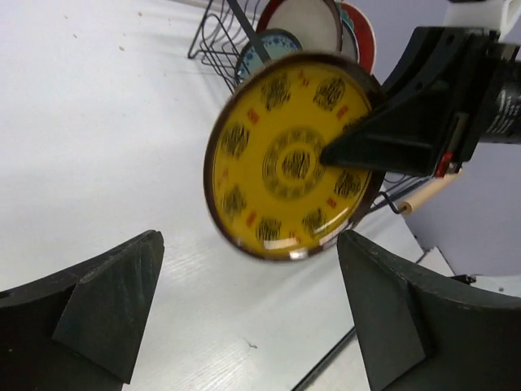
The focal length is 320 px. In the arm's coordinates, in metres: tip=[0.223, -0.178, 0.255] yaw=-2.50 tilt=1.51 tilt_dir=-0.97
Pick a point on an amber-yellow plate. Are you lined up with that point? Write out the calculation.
Amber-yellow plate: pixel (281, 205)
Spot straight below the gripper: (123, 334)
Error right in the picture ~ 0.054 m
Error up in the picture ~ 0.063 m
Picture right, in the arm's axes = (cos(yaw), sin(yaw)) = (cos(-2.50), sin(-2.50)) = (-0.801, -0.598)
Picture up, in the arm's axes = (-sin(yaw), cos(yaw)) = (0.598, -0.801)
Move = error right * picture right + error up * picture up = 0.054 * (-0.801, -0.598) + 0.063 * (0.598, -0.801) = (-0.006, -0.083) m
Goal = tip + move = (0.223, -0.178) + (-0.006, -0.083) = (0.217, -0.261) m
Length of the move = sqrt((-0.006)**2 + (-0.083)**2) = 0.083 m
Lined up (within 0.02 m)? 0.083 >= 0.02, so no
